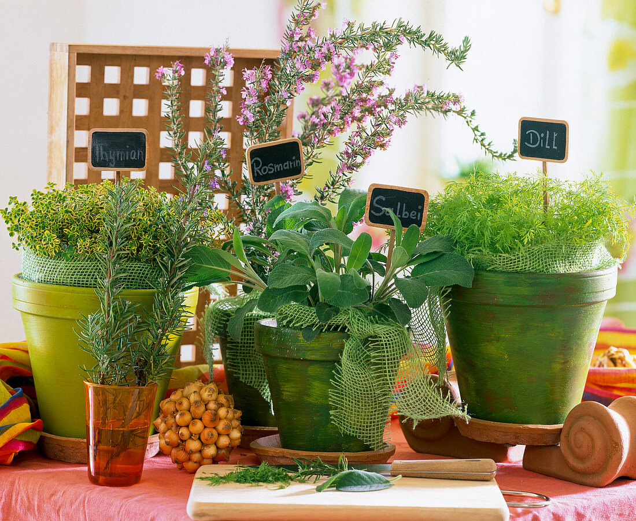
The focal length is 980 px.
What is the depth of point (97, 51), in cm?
117.7
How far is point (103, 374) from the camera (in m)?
0.894
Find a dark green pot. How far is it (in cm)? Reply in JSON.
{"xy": [525, 342], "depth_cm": 93.6}
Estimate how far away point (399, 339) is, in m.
0.928
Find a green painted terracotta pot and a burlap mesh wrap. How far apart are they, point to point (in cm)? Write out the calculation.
Green painted terracotta pot: pixel (66, 349), depth ≈ 95.1 cm
Burlap mesh wrap: pixel (375, 372), depth ≈ 92.2 cm
Difference across the image ≈ 29.9 cm
Depth difference = 95.1 - 92.2 = 2.9 cm
Straight-line distance = sqrt(difference across the image^2 + depth difference^2) = sqrt(29.9^2 + 2.9^2) = 30.0 cm
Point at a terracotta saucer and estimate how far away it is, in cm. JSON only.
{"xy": [286, 456], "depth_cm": 93.7}
